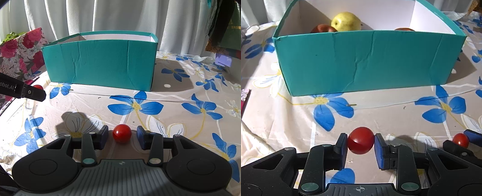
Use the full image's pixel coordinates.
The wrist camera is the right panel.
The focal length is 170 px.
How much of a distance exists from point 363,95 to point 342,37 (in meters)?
0.107

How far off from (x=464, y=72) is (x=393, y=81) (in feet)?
0.655

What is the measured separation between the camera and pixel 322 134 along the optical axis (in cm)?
22.2

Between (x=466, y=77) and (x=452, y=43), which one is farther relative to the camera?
(x=466, y=77)

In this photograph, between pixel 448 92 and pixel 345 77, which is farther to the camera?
pixel 448 92

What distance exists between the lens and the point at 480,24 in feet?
1.861

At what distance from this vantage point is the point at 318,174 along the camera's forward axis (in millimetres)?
70

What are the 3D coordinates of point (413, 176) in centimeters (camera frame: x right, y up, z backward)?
(2.4, -3.6, -6.8)

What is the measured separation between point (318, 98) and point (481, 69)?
388mm

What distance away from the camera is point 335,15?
363 mm

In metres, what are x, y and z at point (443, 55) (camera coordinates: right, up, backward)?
(0.129, 0.067, -0.241)

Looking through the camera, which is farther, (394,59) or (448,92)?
(448,92)

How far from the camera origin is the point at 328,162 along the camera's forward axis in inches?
3.86

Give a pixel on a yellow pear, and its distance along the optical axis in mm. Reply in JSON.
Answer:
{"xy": [346, 21], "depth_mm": 335}

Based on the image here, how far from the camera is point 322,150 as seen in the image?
0.094 metres

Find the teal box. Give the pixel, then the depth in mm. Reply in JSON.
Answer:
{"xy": [365, 59], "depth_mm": 227}

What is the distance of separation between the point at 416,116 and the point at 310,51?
0.586ft

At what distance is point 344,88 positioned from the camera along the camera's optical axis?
10.40 inches

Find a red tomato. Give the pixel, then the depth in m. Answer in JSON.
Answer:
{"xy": [361, 140], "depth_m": 0.136}

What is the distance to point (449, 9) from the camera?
0.563m
